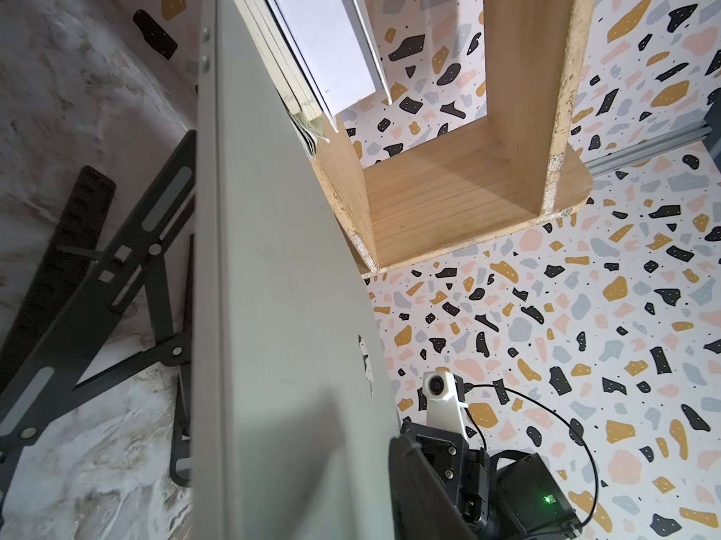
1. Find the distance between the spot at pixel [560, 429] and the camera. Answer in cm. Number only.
67.7
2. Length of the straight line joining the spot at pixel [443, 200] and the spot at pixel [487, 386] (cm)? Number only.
50.8
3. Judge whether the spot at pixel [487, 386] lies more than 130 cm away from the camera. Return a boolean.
false
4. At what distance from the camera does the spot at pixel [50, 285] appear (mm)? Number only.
216
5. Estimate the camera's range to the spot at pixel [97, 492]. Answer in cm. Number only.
21.9
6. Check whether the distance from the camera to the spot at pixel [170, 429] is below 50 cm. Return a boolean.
true
